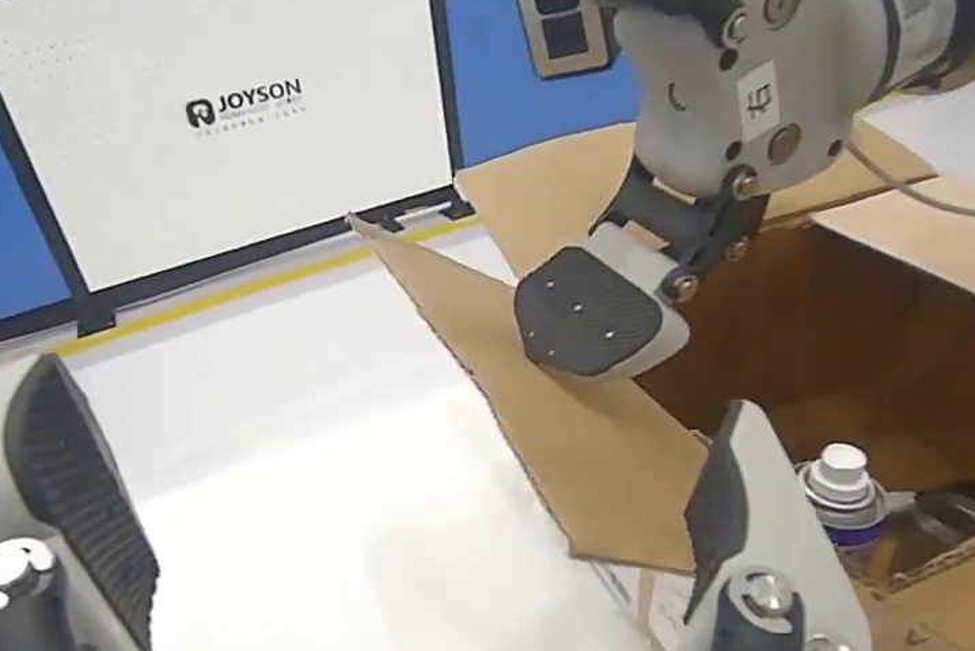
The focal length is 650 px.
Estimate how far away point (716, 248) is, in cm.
19.2
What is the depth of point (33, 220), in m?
2.151
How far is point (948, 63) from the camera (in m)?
0.180
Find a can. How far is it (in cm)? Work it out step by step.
Position in the image: (838, 472)
Edge pixels: (823, 450), (871, 547)
Size in the image = √((871 - 823)² + (547 - 450)²) = 108 px
Actual size ≈ 4.8 cm
Distance from the camera = focal length × actual size / size in the image = 650 × 4.8 / 108 = 28.9 cm
